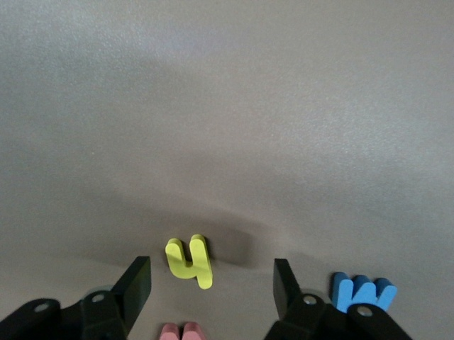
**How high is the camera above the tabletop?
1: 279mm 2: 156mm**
2

